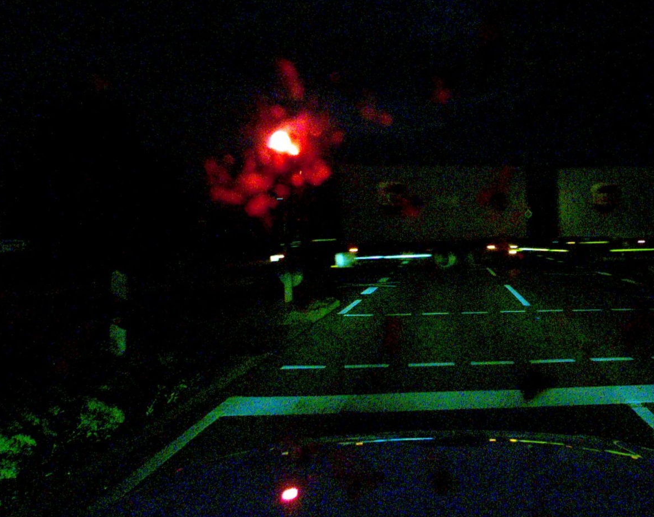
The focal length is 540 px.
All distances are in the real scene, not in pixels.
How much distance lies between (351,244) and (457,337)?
42.8ft

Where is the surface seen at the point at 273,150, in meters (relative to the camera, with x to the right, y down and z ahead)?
(-1.03, -2.08, 10.86)

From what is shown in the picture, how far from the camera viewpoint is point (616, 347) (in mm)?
6197

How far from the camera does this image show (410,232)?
19.9 m

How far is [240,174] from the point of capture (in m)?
37.2

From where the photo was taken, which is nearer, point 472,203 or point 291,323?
point 291,323

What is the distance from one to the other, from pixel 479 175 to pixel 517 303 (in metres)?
10.7

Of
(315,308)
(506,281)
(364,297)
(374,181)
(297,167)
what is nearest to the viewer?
(315,308)

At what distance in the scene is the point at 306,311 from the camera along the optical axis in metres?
10.1

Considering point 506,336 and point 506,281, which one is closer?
point 506,336

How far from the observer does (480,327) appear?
803 cm

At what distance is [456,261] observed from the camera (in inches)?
799

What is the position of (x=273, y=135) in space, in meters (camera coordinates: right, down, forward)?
(-1.03, -2.36, 10.81)

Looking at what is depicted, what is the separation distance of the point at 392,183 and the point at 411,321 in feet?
37.8

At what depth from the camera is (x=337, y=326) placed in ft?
29.5

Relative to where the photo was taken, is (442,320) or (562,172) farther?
(562,172)

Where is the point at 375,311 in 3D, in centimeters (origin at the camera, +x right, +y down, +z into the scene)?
(92, 100, 1049)

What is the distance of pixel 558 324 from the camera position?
797 centimetres

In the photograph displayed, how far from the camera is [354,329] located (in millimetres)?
8505

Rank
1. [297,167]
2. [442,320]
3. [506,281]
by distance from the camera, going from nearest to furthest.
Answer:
[442,320]
[297,167]
[506,281]

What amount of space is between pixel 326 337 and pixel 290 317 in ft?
5.93

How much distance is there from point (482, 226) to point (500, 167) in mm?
2406

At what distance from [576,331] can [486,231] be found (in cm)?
1324
